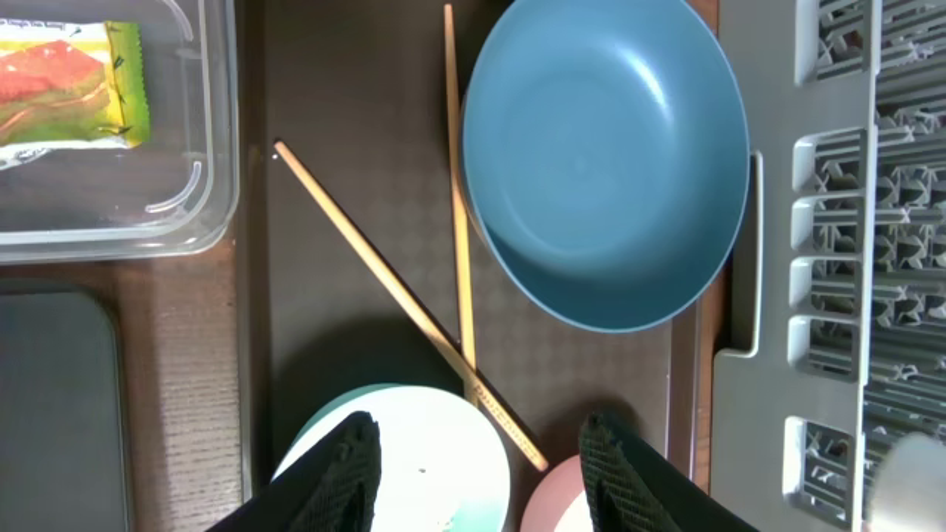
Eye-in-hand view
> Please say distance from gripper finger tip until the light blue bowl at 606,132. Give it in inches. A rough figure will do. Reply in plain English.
The Euclidean distance from the gripper fingertips to the light blue bowl at 606,132 is 11 inches.
